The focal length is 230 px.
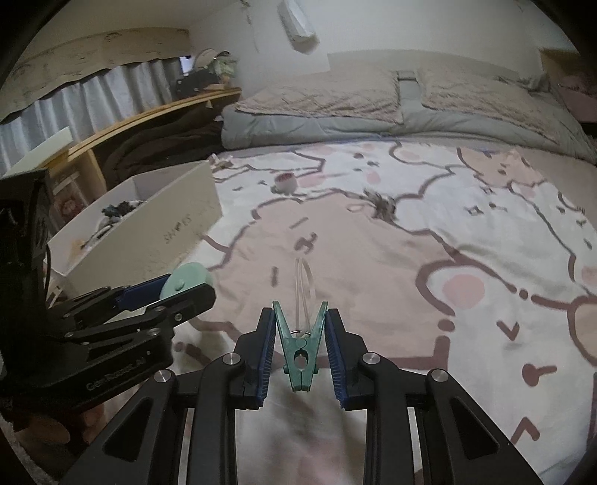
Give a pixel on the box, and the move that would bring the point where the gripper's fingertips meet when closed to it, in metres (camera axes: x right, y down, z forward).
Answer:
[161, 224], offset (-0.194, -0.082, 0.146)

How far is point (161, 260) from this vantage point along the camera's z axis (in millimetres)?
285

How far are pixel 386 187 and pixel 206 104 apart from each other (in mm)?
1035

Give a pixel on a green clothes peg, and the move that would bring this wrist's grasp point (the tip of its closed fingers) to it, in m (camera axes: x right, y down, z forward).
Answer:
(299, 358), offset (-0.002, 0.014, -0.022)

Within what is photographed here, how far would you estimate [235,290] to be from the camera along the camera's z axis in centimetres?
24.4

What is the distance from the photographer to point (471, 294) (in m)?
0.167

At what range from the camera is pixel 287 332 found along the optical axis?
0.118m

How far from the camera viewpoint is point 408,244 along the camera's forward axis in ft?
0.783

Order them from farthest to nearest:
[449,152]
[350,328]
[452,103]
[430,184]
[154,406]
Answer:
[452,103] → [449,152] → [430,184] → [350,328] → [154,406]

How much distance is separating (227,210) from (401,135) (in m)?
0.694

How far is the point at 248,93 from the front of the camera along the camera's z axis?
1.131 metres

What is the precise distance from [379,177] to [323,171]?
0.128 m

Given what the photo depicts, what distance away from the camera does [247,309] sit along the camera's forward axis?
0.219m

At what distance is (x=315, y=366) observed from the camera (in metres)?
0.102

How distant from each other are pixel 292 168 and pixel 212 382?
0.533 meters

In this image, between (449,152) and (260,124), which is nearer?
(449,152)

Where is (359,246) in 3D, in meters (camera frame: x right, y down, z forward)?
(0.067, -0.012, 0.255)

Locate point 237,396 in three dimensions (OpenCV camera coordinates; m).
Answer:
(-0.020, 0.045, 0.063)

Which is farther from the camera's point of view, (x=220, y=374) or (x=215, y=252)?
(x=215, y=252)
